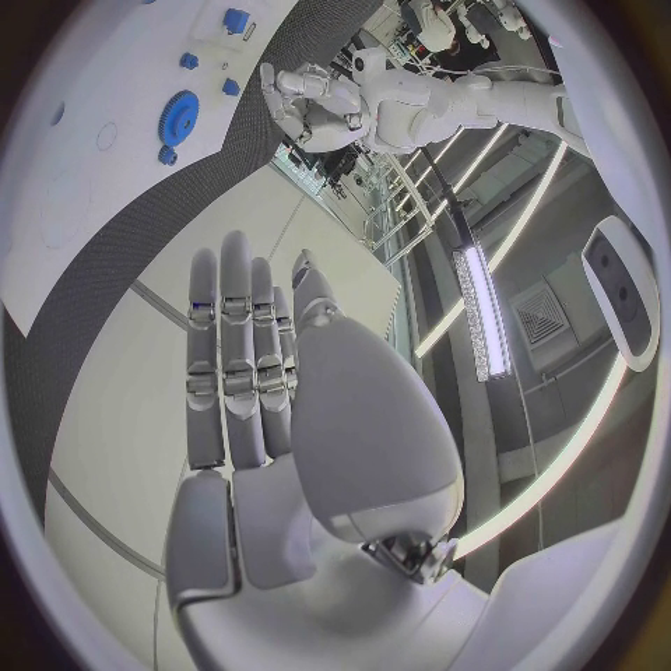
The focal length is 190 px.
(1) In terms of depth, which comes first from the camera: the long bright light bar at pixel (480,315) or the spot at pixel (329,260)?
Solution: the long bright light bar at pixel (480,315)
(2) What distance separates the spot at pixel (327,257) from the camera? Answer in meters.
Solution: 1.151 meters
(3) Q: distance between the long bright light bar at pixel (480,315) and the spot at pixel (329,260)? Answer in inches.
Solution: 34.8 inches
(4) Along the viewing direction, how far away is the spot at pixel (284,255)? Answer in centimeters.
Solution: 106.1 centimeters
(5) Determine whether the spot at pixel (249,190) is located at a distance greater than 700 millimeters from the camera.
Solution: yes
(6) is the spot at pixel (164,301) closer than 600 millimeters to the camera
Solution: no
